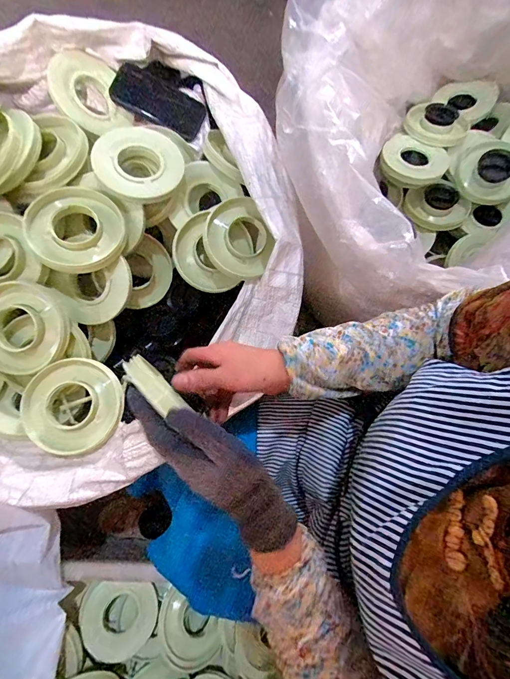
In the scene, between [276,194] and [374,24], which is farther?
[374,24]

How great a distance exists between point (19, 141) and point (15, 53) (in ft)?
0.46

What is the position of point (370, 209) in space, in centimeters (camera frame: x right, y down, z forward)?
(13.8, -15.6, 40.1)

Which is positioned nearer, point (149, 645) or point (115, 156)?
point (115, 156)

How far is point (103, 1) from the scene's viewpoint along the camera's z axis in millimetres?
1584

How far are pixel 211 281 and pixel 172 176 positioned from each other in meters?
0.17

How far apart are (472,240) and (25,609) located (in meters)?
1.06

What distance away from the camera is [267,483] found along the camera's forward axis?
307 mm

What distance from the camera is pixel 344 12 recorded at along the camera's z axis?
55.6cm

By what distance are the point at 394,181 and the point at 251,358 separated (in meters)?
0.60

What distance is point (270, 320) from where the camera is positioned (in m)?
0.51

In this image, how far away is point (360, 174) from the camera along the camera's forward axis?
411 mm

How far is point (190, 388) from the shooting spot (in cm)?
33.5

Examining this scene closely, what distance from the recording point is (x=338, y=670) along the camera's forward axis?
0.901ft

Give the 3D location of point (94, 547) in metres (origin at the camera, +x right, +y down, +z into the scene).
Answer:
(-0.357, 0.461, 0.740)

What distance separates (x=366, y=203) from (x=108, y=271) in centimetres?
37.4

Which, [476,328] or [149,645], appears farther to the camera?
[149,645]

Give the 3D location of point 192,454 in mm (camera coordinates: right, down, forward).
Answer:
(-55, 101, 292)

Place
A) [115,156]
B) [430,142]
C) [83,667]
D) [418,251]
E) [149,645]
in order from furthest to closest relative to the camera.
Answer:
[430,142], [149,645], [83,667], [115,156], [418,251]

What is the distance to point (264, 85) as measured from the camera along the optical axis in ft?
6.57

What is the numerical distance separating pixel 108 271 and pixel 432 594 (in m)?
0.52

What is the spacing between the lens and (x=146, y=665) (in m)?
0.61

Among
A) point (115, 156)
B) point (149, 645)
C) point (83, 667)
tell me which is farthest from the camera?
point (149, 645)
